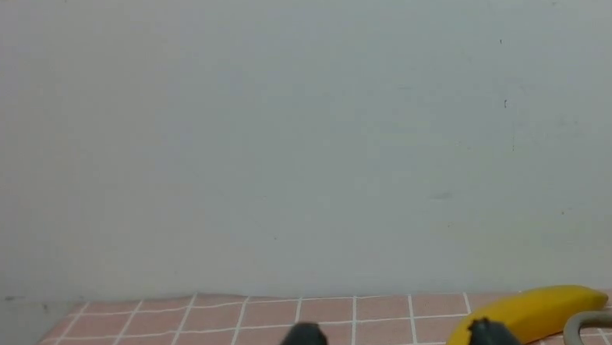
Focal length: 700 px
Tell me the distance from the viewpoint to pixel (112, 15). 53.3 cm.
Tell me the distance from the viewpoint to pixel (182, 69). 54.4 cm.
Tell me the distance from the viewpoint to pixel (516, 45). 51.2 cm.
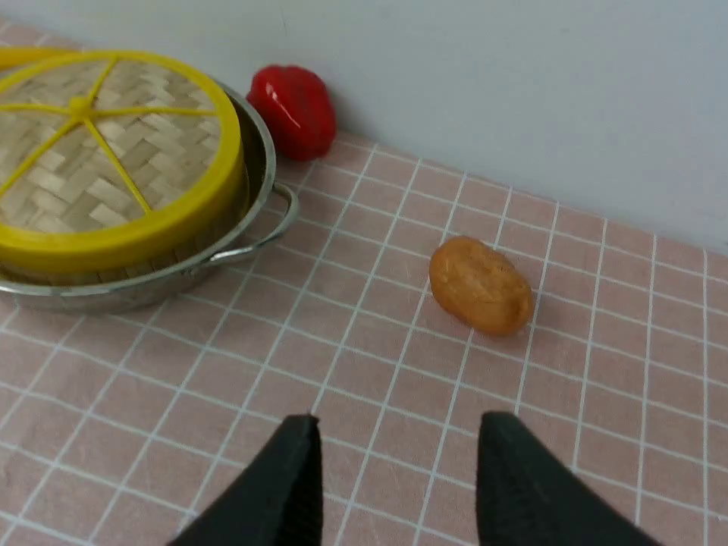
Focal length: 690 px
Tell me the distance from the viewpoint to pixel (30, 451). 46.2 cm.
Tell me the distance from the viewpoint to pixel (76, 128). 51.7 cm.
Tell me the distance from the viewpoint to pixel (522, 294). 53.0 cm.
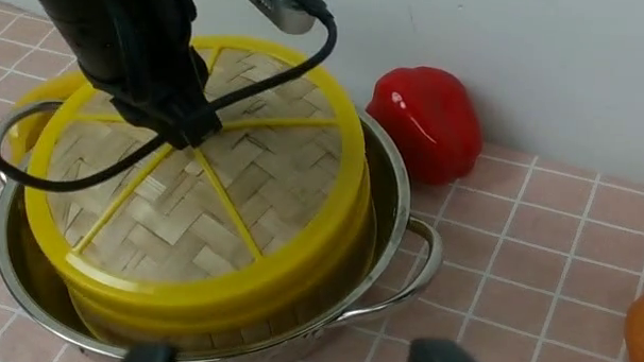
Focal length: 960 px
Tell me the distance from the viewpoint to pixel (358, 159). 63.0 cm.
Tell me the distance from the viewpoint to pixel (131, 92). 50.5 cm.
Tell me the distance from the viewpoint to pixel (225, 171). 61.6 cm.
